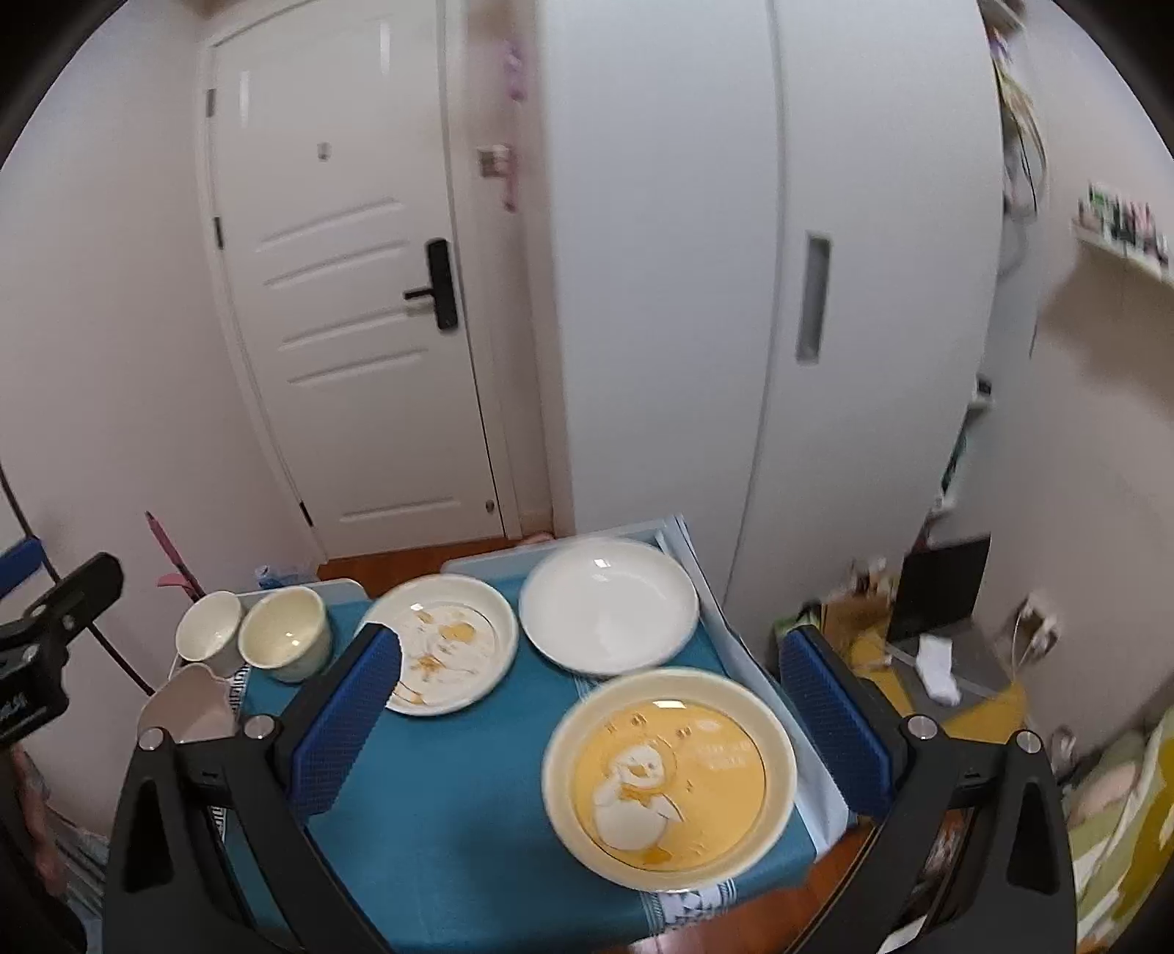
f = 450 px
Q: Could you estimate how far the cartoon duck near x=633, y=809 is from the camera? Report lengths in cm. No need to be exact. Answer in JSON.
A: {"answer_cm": 29}
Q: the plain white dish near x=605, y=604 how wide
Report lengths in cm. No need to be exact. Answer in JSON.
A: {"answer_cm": 18}
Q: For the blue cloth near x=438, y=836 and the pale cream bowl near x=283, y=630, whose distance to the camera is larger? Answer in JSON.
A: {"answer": "pale cream bowl"}
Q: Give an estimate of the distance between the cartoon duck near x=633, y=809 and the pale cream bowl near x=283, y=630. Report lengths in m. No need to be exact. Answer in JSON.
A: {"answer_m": 0.41}
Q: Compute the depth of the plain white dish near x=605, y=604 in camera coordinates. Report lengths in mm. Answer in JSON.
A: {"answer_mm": 465}
